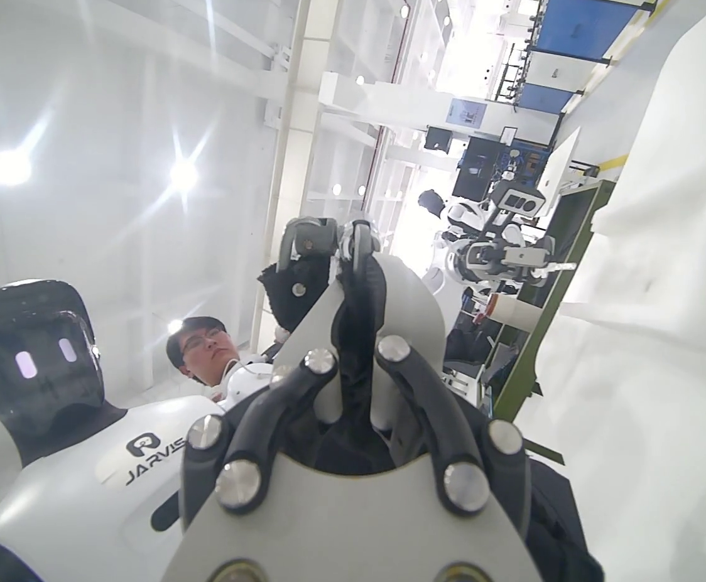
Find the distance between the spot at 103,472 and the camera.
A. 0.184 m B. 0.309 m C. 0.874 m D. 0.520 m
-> B.
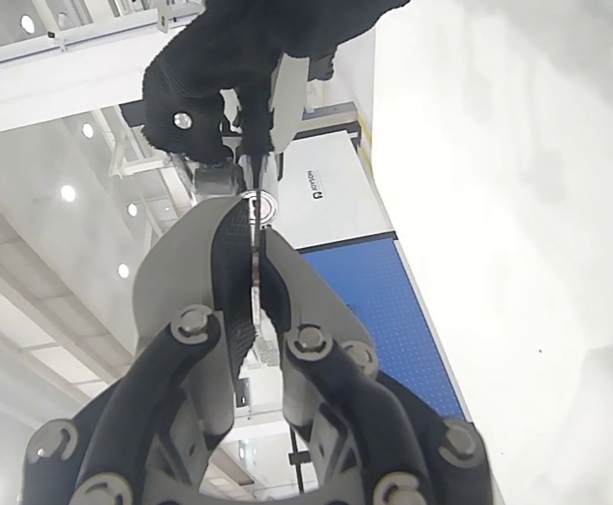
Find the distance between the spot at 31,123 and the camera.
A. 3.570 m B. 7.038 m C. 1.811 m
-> A.
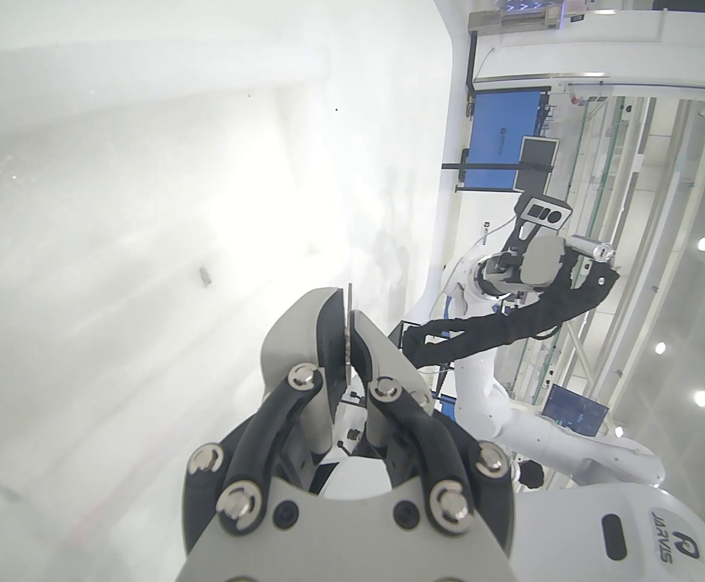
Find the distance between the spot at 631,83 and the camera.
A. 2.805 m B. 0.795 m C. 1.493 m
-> A.
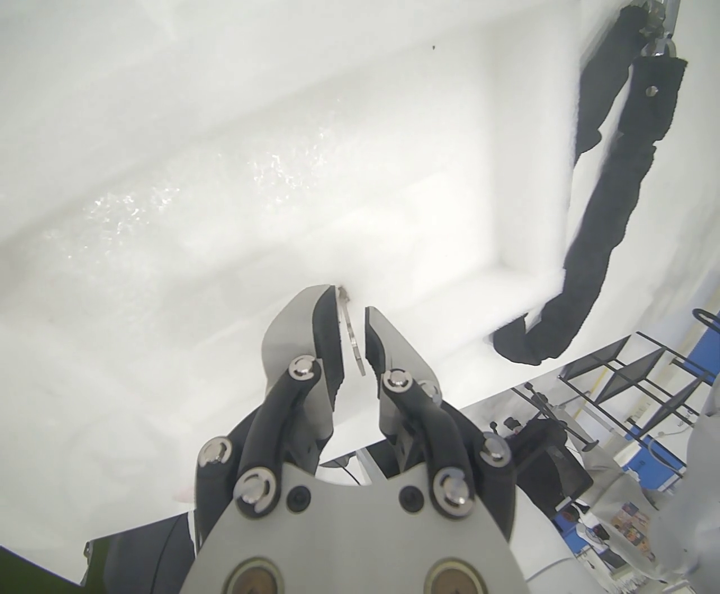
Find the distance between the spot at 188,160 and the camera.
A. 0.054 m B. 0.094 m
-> B.
